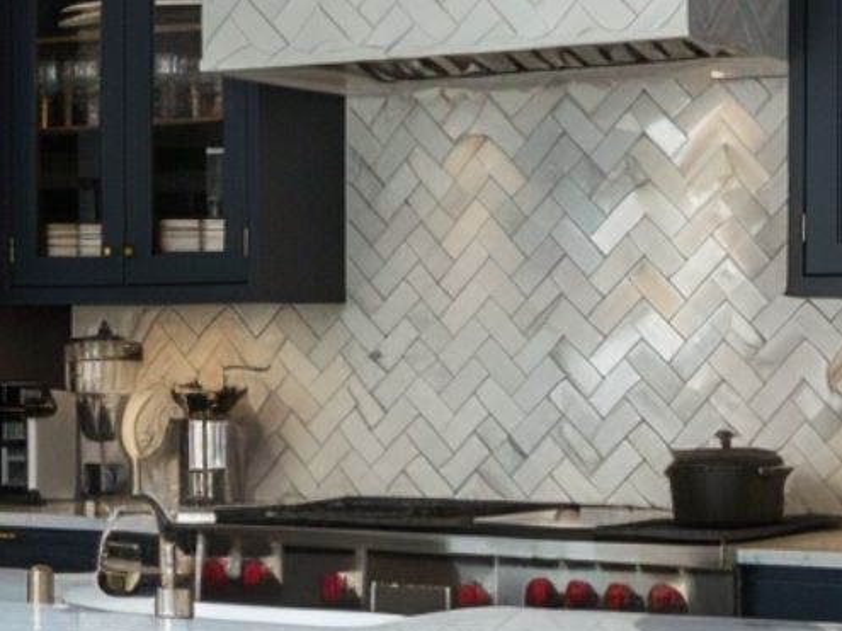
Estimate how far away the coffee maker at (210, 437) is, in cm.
588.3
